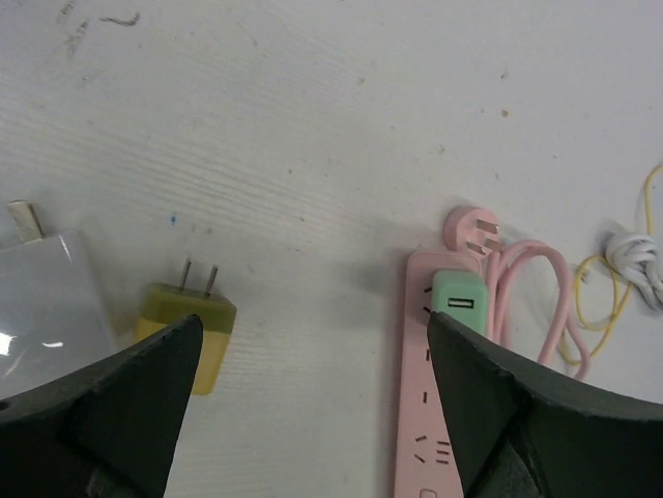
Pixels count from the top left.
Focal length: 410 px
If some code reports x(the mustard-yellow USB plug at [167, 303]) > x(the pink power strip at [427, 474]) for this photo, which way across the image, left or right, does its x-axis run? left
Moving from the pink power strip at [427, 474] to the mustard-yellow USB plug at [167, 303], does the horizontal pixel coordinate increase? no
